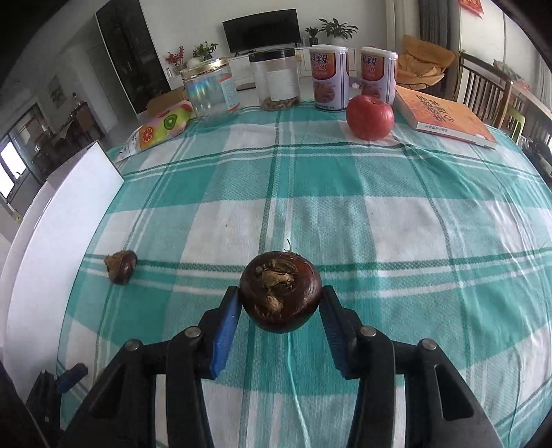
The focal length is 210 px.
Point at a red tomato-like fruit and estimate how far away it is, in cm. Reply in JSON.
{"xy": [371, 119], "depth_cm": 21.9}
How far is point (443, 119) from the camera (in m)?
0.237
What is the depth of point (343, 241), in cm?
17.3
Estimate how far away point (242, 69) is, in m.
1.889
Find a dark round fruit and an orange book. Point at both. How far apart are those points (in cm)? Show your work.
Dark round fruit: at (280, 285), depth: about 10.6 cm
Orange book: at (428, 114), depth: about 24.6 cm
Offset in the image plane: about 34.0 cm
Depth offset = 24.6 - 10.6 = 14.0 cm
Total distance = sqrt(offset in the image plane^2 + depth offset^2) = sqrt(34.0^2 + 14.0^2) = 36.8 cm
